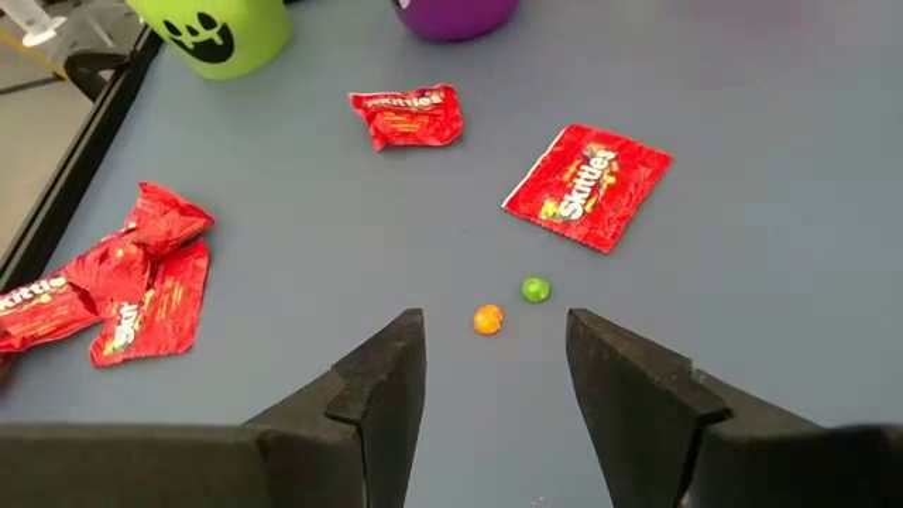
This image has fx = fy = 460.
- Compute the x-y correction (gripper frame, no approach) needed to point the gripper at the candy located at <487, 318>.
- Right: 1 centimetre, down: 6 centimetres.
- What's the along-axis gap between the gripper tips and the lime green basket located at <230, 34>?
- 36 centimetres.
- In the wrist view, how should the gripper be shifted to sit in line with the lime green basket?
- Left: 22 centimetres, up: 11 centimetres.
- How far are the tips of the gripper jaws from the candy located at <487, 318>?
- 14 centimetres.
